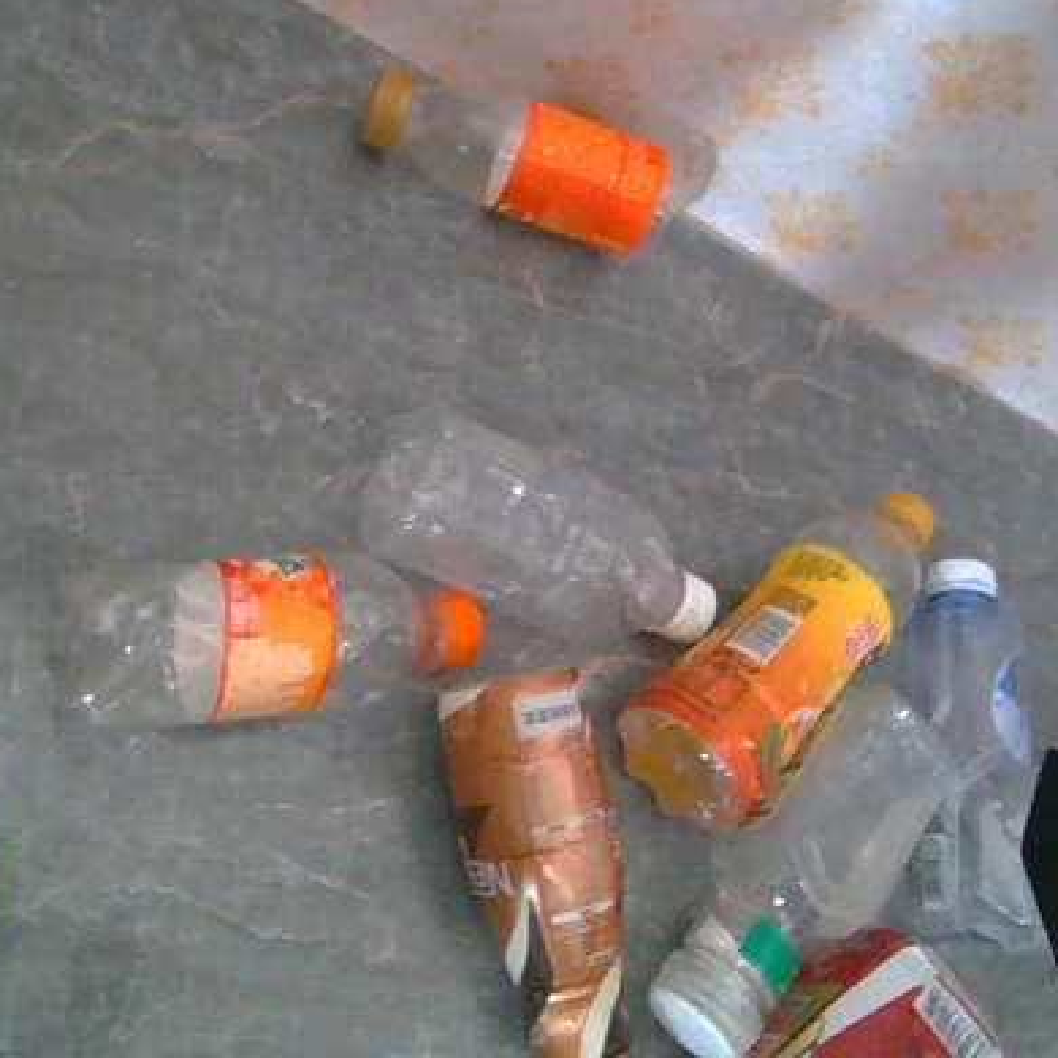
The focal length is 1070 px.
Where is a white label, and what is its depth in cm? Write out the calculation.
Pixel: (549, 712)
Endpoints: (515, 720), (579, 707)
Size in pixels = √((579 - 515)² + (720 - 707)²) = 65 px
Physical size ≈ 2.5 cm
Depth = focal length × physical size / size in pixels = 1070 × 2.5 / 65 = 41.2 cm
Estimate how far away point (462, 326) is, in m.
0.519
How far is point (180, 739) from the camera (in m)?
0.391
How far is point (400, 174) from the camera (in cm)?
54.2
